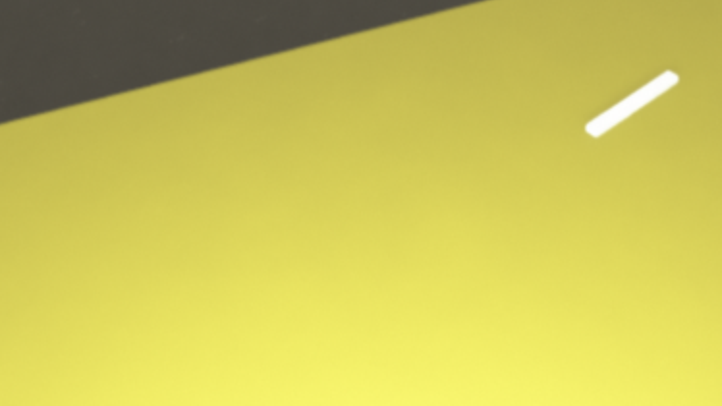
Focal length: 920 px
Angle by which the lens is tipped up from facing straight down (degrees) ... 42
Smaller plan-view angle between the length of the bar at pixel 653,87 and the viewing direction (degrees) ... 53
